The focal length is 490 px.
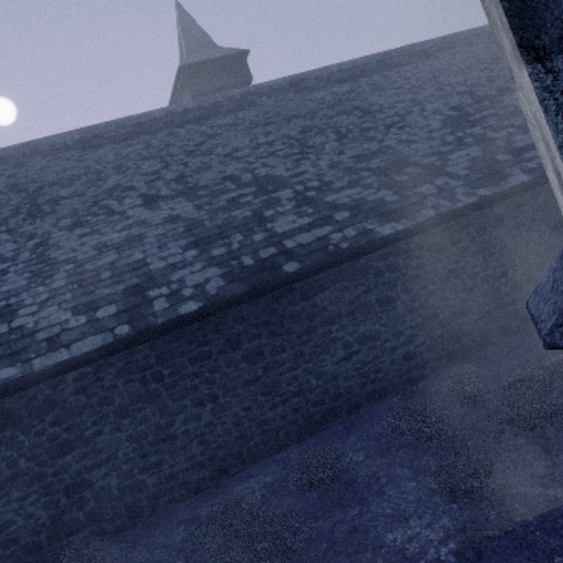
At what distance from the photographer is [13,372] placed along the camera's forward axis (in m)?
7.41

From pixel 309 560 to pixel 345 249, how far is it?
5.55 m

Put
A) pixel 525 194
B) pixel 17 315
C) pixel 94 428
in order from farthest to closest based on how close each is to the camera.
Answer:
pixel 525 194
pixel 17 315
pixel 94 428

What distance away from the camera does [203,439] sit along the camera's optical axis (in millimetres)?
8269

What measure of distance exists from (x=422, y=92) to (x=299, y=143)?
15.9 feet

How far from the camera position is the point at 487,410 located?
6.83 m

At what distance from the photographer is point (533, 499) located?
497 cm

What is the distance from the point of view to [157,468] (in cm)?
798

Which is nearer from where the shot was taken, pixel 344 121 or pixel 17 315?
pixel 17 315

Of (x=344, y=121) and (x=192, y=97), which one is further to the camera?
(x=192, y=97)

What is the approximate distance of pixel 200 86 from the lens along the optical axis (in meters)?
27.1

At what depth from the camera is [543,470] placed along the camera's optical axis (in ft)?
17.7

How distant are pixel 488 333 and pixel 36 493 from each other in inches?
349

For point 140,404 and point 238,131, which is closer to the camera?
point 140,404

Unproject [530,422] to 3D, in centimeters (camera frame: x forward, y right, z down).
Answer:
(616, 302, 173)

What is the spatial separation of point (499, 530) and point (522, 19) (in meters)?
4.60

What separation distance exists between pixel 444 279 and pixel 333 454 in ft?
15.4

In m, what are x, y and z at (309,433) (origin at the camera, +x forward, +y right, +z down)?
(8.89, 0.48, 2.75)

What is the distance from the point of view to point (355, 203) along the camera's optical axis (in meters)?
10.6

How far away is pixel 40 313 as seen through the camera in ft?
27.5

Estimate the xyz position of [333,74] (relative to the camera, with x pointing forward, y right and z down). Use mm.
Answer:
(17042, 1743, -7103)

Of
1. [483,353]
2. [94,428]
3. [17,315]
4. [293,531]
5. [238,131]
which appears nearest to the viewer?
[293,531]

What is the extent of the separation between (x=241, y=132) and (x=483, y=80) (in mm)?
7840
